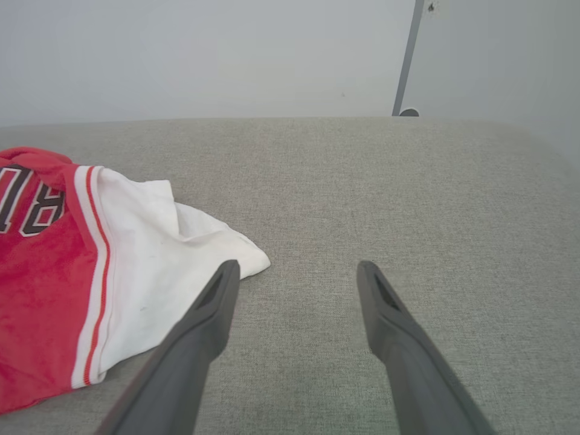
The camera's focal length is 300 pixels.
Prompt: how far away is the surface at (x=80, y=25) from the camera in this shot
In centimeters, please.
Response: 48.1 centimeters

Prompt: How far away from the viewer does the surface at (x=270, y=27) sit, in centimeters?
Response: 48.6 centimeters

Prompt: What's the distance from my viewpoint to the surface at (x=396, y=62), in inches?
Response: 20.5 inches

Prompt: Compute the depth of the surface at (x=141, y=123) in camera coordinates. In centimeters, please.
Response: 39.9 centimeters

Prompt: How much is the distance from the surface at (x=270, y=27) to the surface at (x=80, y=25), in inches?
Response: 12.4 inches

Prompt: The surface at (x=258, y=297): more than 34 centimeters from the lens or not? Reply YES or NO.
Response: NO

